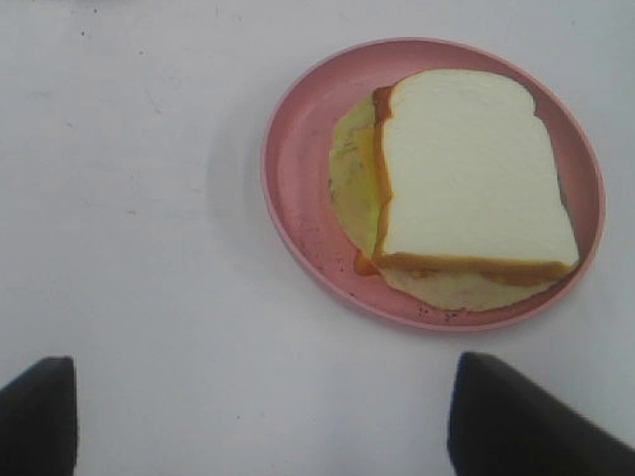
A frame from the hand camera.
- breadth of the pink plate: 8.2 in
